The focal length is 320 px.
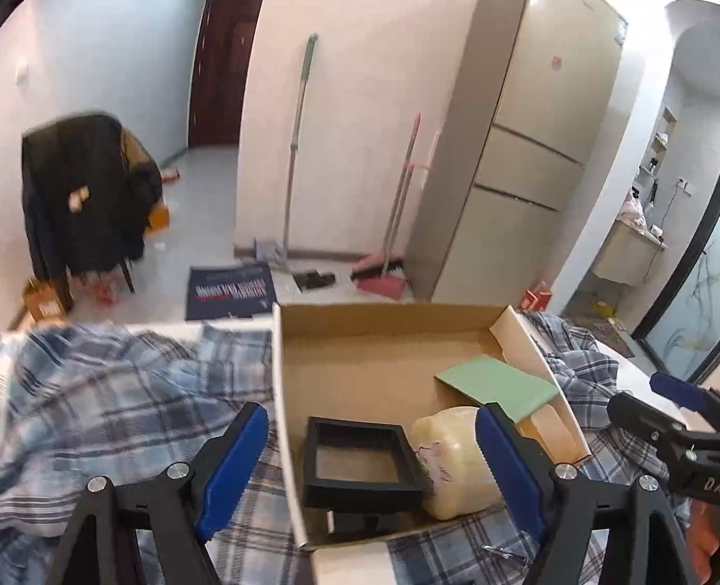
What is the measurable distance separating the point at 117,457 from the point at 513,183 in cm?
131.6

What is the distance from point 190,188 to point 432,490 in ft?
9.371

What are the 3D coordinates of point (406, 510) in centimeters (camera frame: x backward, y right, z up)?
(-14.6, 2.6, -12.2)

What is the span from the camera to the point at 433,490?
144 millimetres

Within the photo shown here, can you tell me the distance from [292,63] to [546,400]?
4.812 feet

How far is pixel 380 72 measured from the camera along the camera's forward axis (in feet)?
3.839

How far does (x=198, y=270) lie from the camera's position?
147.2cm

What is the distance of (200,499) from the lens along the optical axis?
0.188ft

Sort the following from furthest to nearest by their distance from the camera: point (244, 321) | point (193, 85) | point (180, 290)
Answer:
point (193, 85) > point (180, 290) > point (244, 321)

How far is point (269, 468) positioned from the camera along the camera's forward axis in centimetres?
18.7

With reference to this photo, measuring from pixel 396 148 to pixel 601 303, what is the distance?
85.07 inches

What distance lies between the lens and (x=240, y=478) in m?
0.077

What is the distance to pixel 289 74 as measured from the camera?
1.120 meters

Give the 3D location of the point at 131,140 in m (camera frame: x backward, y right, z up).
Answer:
(-0.856, -0.857, 0.594)

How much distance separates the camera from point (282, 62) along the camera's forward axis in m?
1.080

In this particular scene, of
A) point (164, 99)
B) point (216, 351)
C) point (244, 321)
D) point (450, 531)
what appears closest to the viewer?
point (450, 531)

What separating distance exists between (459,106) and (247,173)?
3.339 feet

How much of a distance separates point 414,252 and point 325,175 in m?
0.601

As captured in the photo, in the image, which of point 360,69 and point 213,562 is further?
point 360,69

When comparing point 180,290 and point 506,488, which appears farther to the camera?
point 180,290

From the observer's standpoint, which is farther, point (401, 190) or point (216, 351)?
point (401, 190)

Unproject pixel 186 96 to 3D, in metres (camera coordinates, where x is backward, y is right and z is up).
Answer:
(-2.838, -2.089, 2.407)

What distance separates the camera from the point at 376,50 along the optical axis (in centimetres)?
109.8
